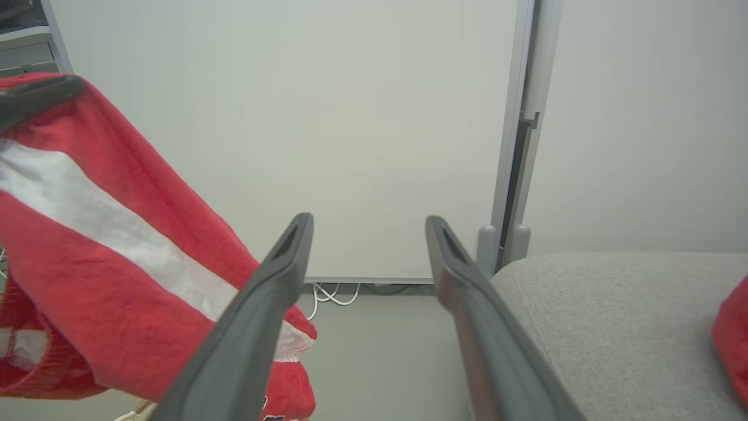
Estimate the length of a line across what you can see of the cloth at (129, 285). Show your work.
True span ≈ 15.2 cm
Edges: (129, 122), (129, 392)
Span in pixels = 392 − 122 = 270 px
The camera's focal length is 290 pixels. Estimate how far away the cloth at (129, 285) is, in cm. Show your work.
Depth = focal length × true span / span in pixels = 290 × 15.2 / 270 = 16.3 cm
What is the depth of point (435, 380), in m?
0.597
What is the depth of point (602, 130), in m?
0.576
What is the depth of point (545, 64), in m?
0.538
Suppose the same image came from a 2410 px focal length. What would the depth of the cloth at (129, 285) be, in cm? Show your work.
Depth = focal length × true span / span in pixels = 2410 × 15.2 / 270 = 135.7 cm
